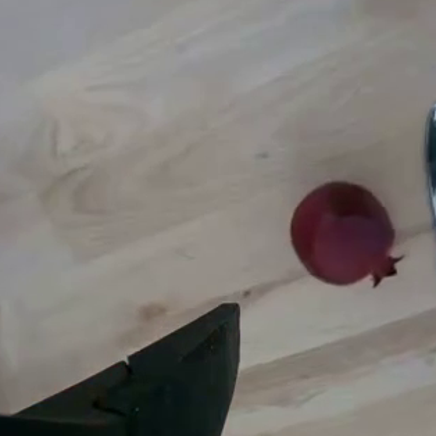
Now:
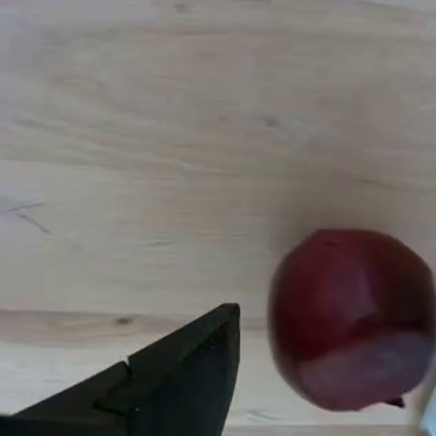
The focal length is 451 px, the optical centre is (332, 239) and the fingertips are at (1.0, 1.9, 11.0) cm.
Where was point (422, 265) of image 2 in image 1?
[362, 189]
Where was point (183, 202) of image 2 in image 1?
[246, 214]
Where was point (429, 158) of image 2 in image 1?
[356, 130]
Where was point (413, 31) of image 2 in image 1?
[302, 79]
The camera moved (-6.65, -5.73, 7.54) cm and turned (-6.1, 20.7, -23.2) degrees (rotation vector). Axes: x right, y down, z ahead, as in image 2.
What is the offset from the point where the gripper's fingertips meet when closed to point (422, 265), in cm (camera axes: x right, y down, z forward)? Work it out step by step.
Match in image 1: (362, 189)
Lens distortion: small
With the camera's turn undone = (362, 189) rotated by (6.1, -20.7, 23.2) degrees = (228, 121)
Parallax in x = 228 - 422 = -194 px
Pixels from centre = 228 - 332 = -104 px
Depth = (focal length * move right - pixels from centre * move ahead) / parallax = (451 * (-6.65) - (-104) * 7.54) / (-194) = (-2999.15 - (-784.16)) / (-194) = -2214.99 / (-194) = 11.4 cm
Right of the camera = (x - centre x) * depth / focal length = (422 - 332) * 11.4 / 451 = 2.3 cm
Down from the camera = (y - centre y) * depth / focal length = (265 - 239) * 11.4 / 451 = 0.7 cm
From the fingertips = (right, down, depth) - fingertips = (2.3, 0.7, 11.4) - (1.0, 1.9, 11.0) = (1.3, -1.2, 0.4) cm
Between the fingers? maybe
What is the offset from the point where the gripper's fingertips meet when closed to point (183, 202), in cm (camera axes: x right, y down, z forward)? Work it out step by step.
Match in image 1: (246, 214)
Lens distortion: small
With the camera's turn undone = (246, 214) rotated by (6.1, -20.7, 23.2) degrees = (89, 85)
Parallax in y = 85 - 202 = -117 px
Pixels from centre = 85 - 239 = -154 px
Depth = (focal length * move down - pixels from centre * move ahead) / parallax = (451 * (-5.73) - (-154) * 7.54) / (-117) = (-2584.23 - (-1161.16)) / (-117) = -1423.07 / (-117) = 12.2 cm
Right of the camera = (x - centre x) * depth / focal length = (183 - 332) * 12.2 / 451 = -4.0 cm
Down from the camera = (y - centre y) * depth / focal length = (202 - 239) * 12.2 / 451 = -1.0 cm
From the fingertips = (right, down, depth) - fingertips = (-4.0, -1.0, 12.2) - (1.0, 1.9, 11.0) = (-5.0, -2.9, 1.2) cm
Between the fingers? no
